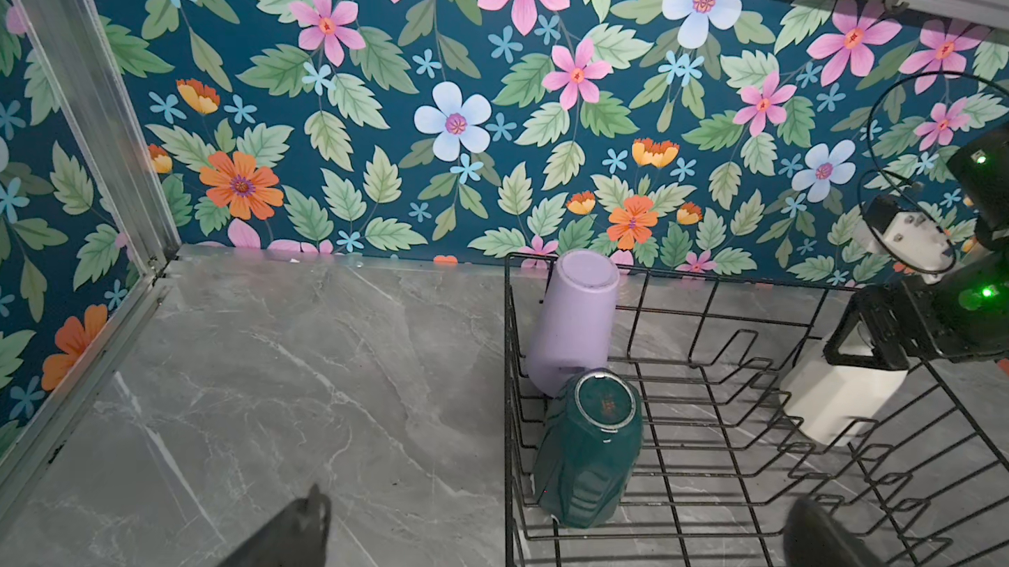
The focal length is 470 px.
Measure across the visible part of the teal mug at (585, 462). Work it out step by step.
Physical size ≈ 13.0 cm
Edges: (571, 527), (607, 371)
Size in the image = √((607 - 571)² + (527 - 371)²) = 160 px
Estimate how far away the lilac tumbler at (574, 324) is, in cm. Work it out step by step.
Physical size ≈ 6.8 cm
Edges: (541, 314), (610, 336)
Size in the image = √((610 - 541)² + (336 - 314)²) = 72 px
Distance = focal length × physical size / size in the image = 470 × 6.8 / 72 = 44.4 cm
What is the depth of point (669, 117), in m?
0.574
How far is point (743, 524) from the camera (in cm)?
44.6
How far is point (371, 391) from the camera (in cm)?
47.4
